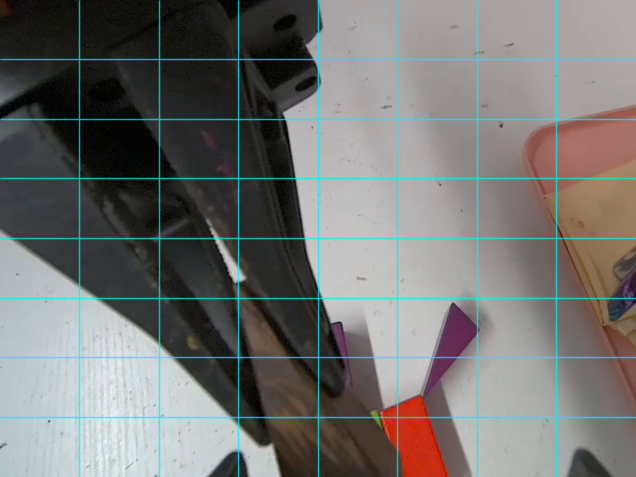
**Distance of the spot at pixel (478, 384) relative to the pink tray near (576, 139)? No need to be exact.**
I get 23 cm.

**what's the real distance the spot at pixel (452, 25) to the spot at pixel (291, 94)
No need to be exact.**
~39 cm

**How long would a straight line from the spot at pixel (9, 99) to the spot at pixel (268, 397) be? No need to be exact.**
It comes to 7 cm.

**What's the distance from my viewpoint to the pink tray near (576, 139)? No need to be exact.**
Around 40 cm.

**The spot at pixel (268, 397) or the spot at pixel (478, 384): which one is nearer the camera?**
The spot at pixel (268, 397).

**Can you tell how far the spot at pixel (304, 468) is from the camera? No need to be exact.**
10 cm from the camera.

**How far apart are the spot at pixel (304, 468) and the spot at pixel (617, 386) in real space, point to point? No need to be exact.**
approx 32 cm

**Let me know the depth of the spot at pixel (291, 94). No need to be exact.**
The depth is 14 cm.

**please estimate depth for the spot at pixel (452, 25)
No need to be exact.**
Somewhere near 47 cm.

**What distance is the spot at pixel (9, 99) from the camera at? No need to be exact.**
Its depth is about 9 cm.

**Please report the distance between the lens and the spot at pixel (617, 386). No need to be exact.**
Looks like 32 cm.

